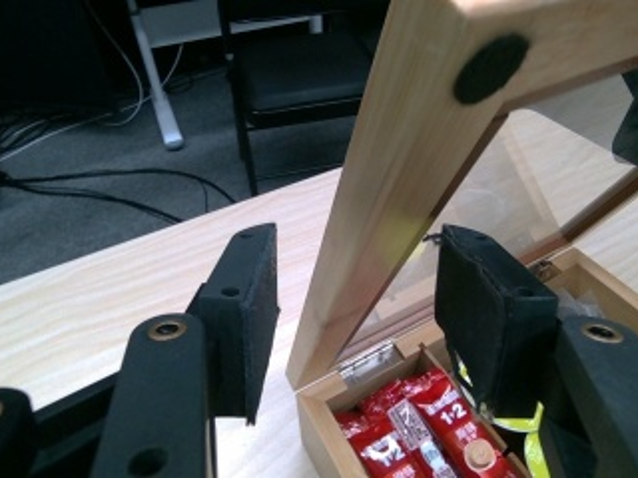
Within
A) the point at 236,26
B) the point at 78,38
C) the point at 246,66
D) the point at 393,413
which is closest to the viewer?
the point at 393,413

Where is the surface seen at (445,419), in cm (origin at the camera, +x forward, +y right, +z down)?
(22.6, 6.7, 9.5)

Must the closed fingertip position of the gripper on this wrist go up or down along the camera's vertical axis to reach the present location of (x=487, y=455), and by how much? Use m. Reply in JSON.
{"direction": "down", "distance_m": 0.101}

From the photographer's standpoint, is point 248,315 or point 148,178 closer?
point 248,315

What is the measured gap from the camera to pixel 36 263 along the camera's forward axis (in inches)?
49.89

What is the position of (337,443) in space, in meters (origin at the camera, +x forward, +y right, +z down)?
(0.221, 0.010, 0.105)

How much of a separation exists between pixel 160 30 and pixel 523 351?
1962 mm

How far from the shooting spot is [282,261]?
411 millimetres

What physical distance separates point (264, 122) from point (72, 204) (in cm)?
80.7

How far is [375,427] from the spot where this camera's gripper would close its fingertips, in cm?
15.3

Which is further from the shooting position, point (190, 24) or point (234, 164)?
point (190, 24)

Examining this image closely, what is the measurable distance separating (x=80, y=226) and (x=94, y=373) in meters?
1.210

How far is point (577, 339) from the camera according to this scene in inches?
2.61

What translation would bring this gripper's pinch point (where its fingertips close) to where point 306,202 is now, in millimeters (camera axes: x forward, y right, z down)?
(360, -25, -47)

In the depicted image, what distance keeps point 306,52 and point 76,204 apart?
91.5 centimetres

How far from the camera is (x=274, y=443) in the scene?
0.963ft

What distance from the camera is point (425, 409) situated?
0.762 feet

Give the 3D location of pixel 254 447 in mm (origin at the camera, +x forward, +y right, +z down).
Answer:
(292, -44, 141)

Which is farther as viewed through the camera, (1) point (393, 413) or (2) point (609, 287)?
(2) point (609, 287)

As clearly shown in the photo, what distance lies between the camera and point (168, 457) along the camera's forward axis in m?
0.047

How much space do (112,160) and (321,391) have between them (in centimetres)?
164.8

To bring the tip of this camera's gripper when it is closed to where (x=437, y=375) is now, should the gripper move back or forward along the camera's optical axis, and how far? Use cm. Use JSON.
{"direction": "forward", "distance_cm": 13.1}

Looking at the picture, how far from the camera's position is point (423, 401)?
23.5 centimetres

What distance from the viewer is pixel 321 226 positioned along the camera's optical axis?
44.4cm

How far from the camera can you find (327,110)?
1.104 m

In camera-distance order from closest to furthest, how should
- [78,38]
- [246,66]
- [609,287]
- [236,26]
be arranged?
[609,287], [246,66], [78,38], [236,26]

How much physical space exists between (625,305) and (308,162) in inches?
54.42
